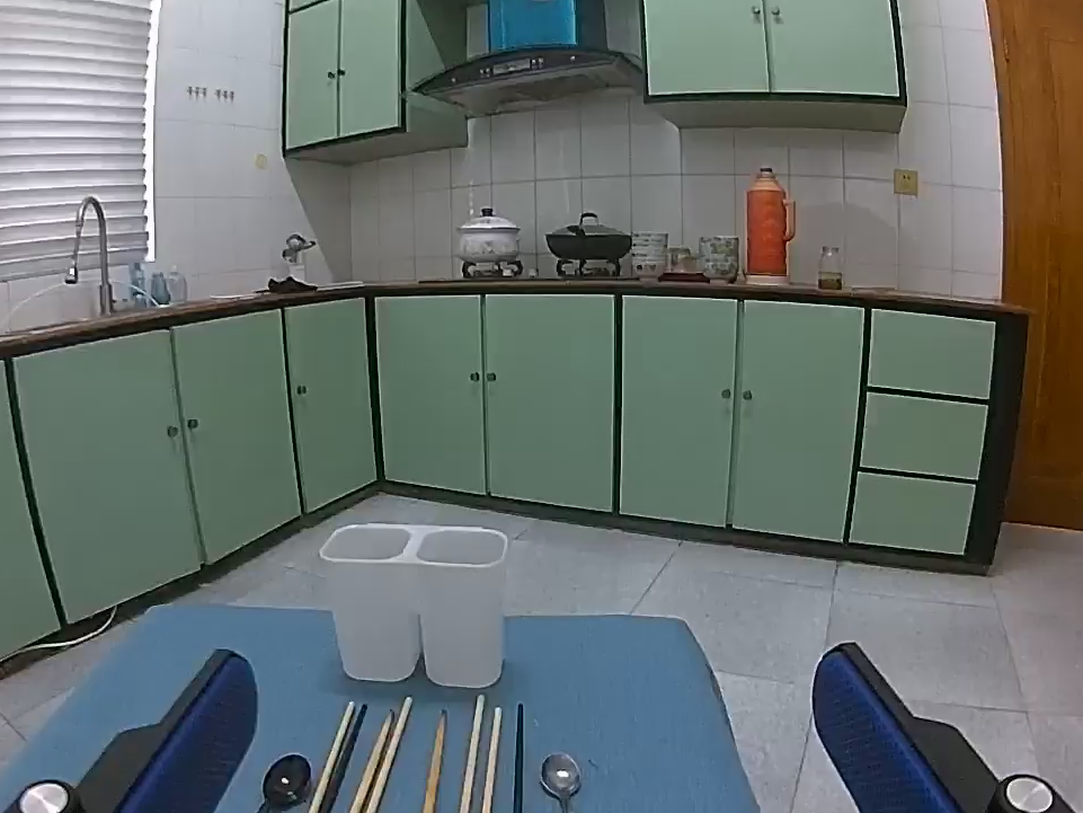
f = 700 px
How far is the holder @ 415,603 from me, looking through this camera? It's about 0.547m away.
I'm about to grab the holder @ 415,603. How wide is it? That'd be about 0.143m.
